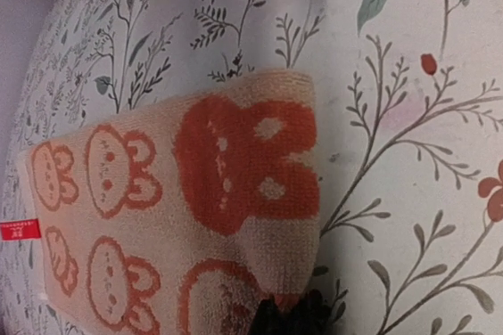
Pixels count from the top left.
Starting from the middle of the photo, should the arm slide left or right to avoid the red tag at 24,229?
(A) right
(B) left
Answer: A
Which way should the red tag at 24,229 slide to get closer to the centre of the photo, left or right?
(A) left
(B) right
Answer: B
